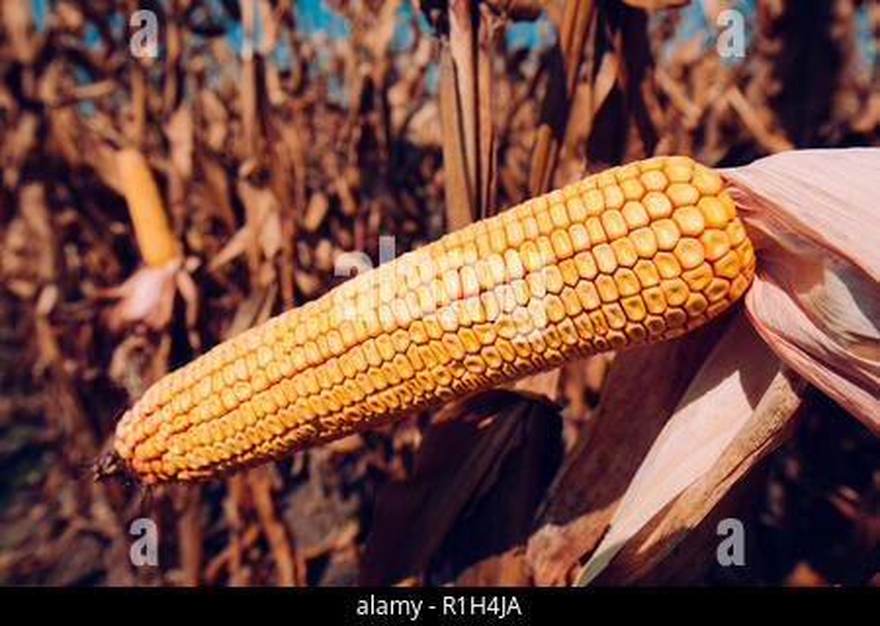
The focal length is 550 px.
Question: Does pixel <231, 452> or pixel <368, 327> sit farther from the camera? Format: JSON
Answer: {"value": "pixel <231, 452>"}

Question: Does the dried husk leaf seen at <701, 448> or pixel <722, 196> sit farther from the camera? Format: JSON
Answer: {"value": "dried husk leaf seen at <701, 448>"}

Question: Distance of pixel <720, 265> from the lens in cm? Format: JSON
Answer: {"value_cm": 13.9}

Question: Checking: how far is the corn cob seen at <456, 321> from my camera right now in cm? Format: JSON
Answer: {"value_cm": 15.4}

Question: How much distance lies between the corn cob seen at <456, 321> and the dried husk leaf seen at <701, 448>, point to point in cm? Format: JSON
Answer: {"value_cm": 9.0}

